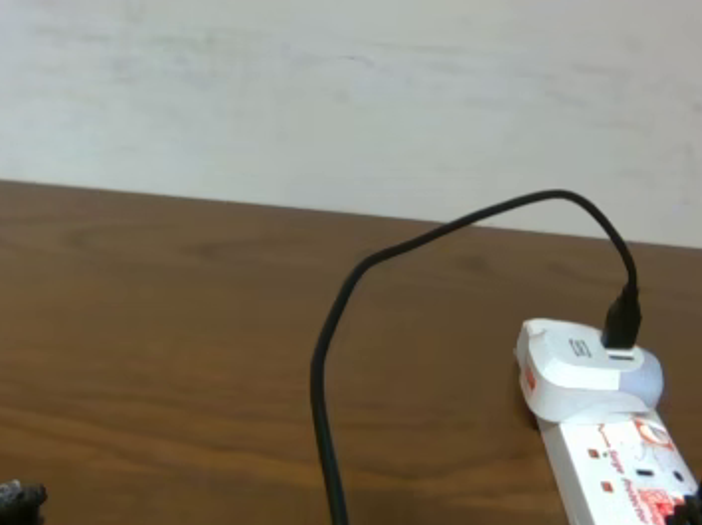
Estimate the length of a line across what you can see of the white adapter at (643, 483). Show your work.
True size ≈ 6.7 cm
Opposite edges: (565, 507), (689, 470)
Size in pixels = sqrt((689 - 565)^2 + (507 - 470)^2) = 129 px
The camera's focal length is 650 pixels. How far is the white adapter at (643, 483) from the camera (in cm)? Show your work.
Depth = focal length * true size / size in pixels = 650 * 6.7 / 129 = 33.8 cm
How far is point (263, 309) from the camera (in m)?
0.464
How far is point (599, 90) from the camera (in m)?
0.561
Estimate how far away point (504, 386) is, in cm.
40.7
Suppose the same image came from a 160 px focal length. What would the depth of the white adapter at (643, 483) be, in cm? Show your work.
Depth = focal length * true size / size in pixels = 160 * 6.7 / 129 = 8.3 cm
